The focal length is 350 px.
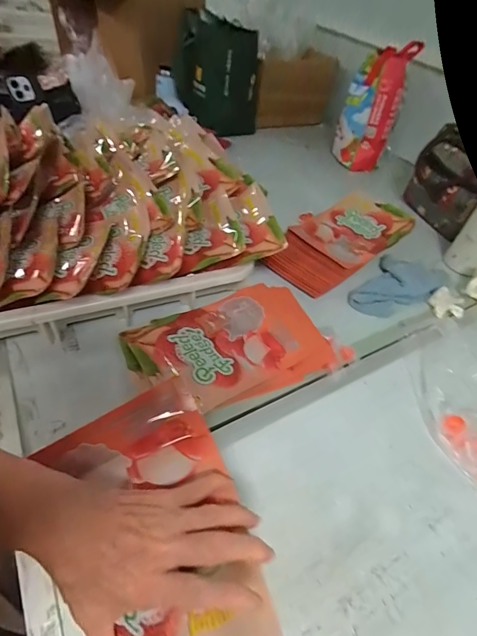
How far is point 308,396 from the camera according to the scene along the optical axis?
48.2 centimetres

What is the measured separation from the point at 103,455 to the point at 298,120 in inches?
51.65

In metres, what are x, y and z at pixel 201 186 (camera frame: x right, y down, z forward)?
(-0.065, -0.228, 0.614)

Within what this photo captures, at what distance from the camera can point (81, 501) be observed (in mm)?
259

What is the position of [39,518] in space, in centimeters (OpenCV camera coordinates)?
(-13.4, 13.6, 23.9)

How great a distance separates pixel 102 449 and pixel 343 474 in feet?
0.917

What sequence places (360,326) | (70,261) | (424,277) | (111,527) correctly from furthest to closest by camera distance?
(424,277) > (360,326) > (70,261) > (111,527)

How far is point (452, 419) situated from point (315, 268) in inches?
12.69

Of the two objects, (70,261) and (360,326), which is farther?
(360,326)

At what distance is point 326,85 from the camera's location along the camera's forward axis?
126.6 cm

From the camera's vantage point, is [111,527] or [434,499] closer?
[111,527]

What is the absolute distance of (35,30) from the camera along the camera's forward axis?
1.271 metres

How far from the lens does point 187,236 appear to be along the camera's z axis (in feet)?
1.780

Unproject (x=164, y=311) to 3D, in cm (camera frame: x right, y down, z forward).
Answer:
(-12.0, -1.0, 57.5)

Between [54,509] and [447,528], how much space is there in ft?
1.312

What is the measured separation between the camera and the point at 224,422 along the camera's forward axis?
17.62 inches

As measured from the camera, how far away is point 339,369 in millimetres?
517

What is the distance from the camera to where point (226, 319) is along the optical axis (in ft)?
1.829

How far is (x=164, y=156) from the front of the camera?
0.668 m

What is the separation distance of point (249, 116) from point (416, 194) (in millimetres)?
556

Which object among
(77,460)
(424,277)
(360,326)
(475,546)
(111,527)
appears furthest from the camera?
(424,277)

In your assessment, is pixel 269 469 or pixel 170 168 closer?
pixel 269 469

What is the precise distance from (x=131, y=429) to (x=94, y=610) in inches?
5.03
